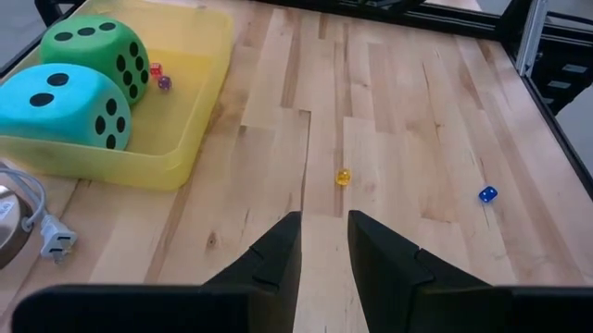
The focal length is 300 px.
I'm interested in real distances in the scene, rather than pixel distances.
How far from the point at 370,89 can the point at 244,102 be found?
18.7cm

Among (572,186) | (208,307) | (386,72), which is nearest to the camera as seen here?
(208,307)

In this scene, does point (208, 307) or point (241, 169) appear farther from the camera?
point (241, 169)

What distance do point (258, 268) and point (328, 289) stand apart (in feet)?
0.732

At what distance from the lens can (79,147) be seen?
0.820 ft

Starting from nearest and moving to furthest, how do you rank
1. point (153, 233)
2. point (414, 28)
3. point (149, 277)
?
point (149, 277) → point (153, 233) → point (414, 28)

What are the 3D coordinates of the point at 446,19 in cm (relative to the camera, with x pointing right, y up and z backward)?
(28.3, 28.9, -57.2)

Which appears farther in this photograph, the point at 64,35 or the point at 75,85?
the point at 64,35

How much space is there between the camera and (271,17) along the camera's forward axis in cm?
53.2

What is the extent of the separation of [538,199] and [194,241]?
15.54 inches

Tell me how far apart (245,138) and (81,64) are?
18.0 cm

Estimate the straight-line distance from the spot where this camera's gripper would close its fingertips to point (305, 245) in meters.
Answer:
0.186

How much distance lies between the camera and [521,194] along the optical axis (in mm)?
359

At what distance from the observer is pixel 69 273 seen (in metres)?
0.248

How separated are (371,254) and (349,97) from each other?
0.371 m

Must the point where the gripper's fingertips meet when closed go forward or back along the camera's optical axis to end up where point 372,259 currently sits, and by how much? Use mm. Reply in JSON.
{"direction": "back", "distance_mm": 28}

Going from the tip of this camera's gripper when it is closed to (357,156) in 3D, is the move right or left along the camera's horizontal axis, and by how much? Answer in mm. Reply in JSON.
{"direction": "right", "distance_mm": 60}

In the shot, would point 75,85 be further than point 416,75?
No

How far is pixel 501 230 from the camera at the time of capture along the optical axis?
0.325m

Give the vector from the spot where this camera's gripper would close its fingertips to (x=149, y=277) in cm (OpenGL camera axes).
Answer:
(-13.8, -7.3, -14.4)

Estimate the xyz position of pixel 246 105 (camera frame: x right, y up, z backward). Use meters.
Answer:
(-0.069, 0.083, -0.392)

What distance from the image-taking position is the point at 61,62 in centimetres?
29.7

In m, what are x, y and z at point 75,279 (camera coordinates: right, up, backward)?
(-0.185, -0.092, -0.246)

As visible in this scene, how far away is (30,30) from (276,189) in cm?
46.5

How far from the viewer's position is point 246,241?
0.283 metres

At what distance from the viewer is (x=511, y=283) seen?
29.0 cm

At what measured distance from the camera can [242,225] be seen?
292mm
